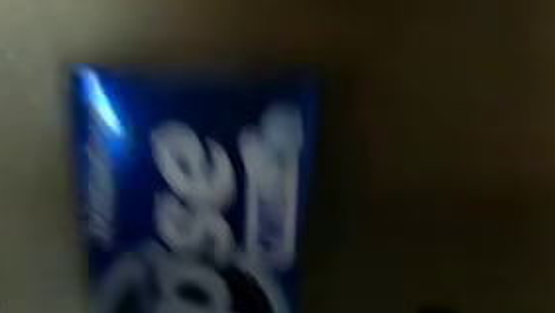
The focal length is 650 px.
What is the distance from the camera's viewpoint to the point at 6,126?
0.114 m

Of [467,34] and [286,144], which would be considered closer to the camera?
[286,144]

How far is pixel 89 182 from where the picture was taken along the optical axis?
0.307 feet

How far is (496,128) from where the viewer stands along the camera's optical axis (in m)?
0.121

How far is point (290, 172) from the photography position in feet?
0.313

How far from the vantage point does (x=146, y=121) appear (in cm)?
9.2

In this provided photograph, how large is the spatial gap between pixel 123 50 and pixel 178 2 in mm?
13

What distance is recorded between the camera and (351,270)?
126 millimetres

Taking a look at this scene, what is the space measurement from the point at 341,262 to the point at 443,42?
0.045 m

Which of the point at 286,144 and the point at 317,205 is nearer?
the point at 286,144

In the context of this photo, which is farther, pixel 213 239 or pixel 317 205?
pixel 317 205

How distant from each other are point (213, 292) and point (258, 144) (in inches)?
0.94

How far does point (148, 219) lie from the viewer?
0.311 ft

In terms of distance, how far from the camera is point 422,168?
0.400ft

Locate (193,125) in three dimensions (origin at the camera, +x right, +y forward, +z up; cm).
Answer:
(-1.2, 9.2, 0.5)

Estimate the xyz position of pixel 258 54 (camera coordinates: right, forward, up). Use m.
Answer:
(-0.004, 0.114, 0.018)

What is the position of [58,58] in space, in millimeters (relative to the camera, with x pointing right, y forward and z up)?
(-39, 111, 18)

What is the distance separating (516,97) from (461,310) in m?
0.042

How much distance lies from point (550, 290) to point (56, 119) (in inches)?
3.87

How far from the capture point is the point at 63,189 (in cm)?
11.7

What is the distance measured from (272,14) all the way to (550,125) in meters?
0.054
